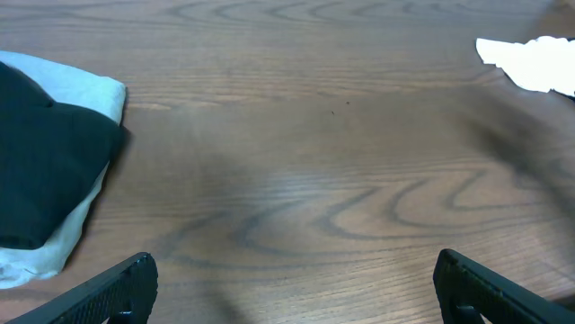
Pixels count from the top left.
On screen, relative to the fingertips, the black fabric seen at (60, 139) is higher.
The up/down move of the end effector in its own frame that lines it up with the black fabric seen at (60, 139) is 4.2cm down.
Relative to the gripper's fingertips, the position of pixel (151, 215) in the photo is higher.
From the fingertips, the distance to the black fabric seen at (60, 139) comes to 33.0cm.
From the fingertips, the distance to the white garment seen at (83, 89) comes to 41.0cm.
